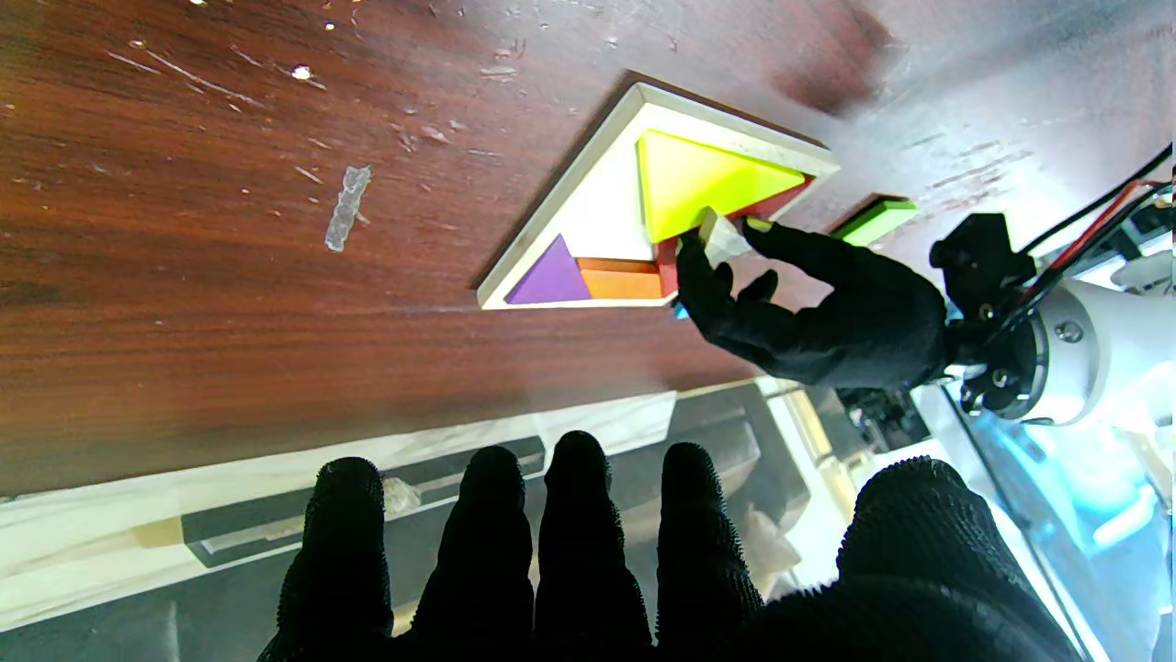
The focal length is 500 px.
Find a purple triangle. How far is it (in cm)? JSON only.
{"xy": [553, 283], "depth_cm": 31.6}
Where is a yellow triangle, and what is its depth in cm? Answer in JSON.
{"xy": [695, 176], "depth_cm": 25.8}
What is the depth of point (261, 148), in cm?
16.9
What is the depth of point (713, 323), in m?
0.274
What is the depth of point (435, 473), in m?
0.576
